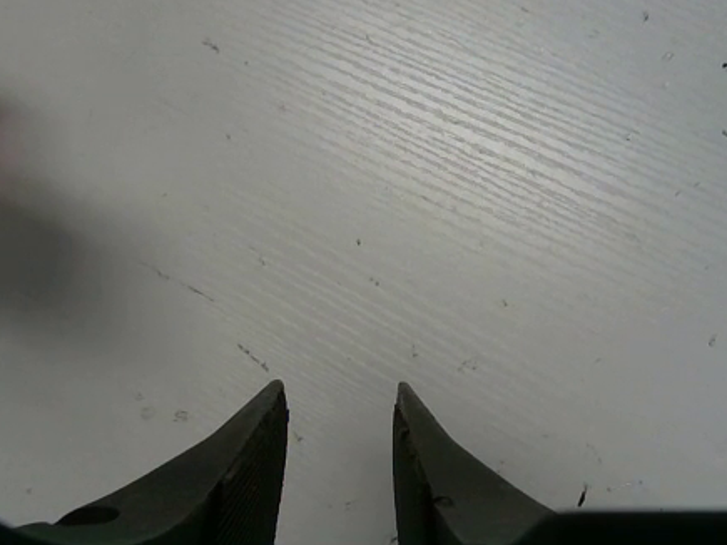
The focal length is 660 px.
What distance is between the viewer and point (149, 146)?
0.273 m

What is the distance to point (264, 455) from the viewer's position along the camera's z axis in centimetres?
11.6

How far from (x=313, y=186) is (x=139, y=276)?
8.2 centimetres

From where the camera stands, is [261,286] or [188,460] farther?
[261,286]

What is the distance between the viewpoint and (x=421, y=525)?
0.082 meters

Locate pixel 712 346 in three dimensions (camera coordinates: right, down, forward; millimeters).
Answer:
(127, 27, 234)

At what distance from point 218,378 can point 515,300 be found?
123 millimetres

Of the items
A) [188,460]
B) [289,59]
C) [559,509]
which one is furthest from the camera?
[289,59]

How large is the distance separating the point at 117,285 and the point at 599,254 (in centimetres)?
19.3

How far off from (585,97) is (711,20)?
0.050 meters

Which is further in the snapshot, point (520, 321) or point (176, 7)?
point (176, 7)

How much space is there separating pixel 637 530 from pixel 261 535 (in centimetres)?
9.4

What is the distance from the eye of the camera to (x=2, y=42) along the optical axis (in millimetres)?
285

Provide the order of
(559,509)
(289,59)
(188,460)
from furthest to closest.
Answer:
1. (289,59)
2. (559,509)
3. (188,460)

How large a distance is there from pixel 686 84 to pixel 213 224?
0.185m

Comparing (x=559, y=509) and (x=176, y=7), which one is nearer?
(x=559, y=509)

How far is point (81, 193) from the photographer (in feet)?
0.911

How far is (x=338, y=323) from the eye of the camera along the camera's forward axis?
0.258 m

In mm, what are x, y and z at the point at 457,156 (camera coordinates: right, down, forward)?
(35, -43, 251)

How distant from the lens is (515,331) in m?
0.246

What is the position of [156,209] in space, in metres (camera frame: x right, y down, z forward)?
(-0.085, -0.025, 0.272)

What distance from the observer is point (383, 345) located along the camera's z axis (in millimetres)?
255

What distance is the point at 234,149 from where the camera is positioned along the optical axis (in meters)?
0.266
